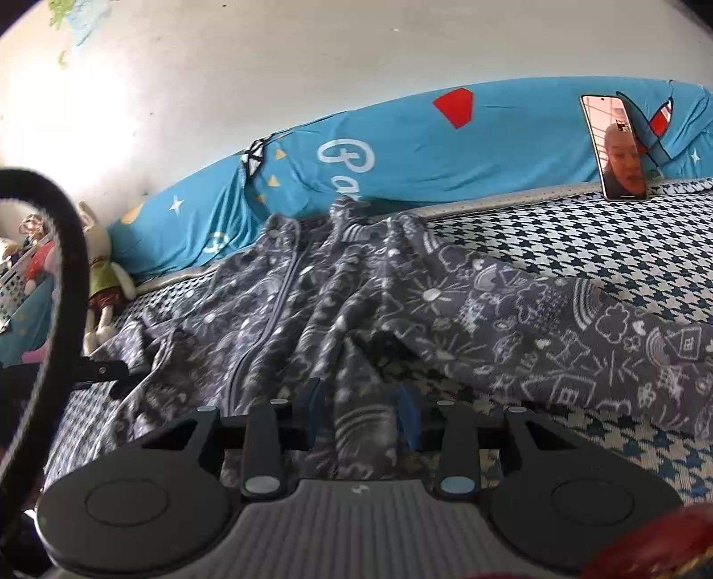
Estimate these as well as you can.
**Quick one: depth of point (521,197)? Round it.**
37 centimetres

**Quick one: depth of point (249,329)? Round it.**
34 centimetres

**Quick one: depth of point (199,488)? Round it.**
5 centimetres

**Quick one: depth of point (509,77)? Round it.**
37 centimetres

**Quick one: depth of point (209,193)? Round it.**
51 centimetres

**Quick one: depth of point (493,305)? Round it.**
25 centimetres

